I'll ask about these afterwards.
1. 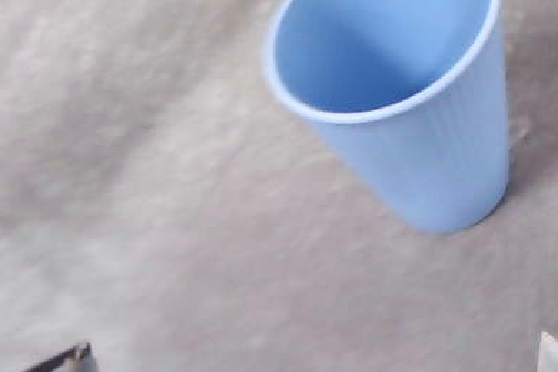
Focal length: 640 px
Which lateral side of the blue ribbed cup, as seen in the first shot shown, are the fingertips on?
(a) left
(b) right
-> a
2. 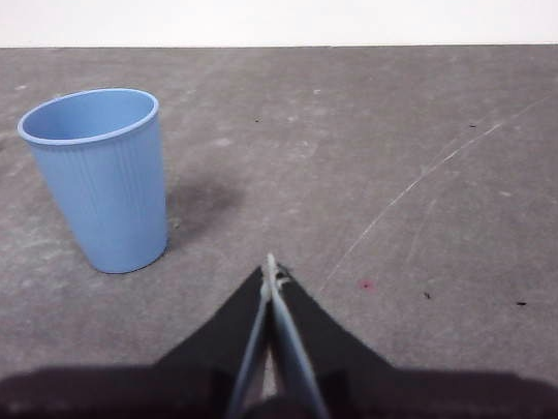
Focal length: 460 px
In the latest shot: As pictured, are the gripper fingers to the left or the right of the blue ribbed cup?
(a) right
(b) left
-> a
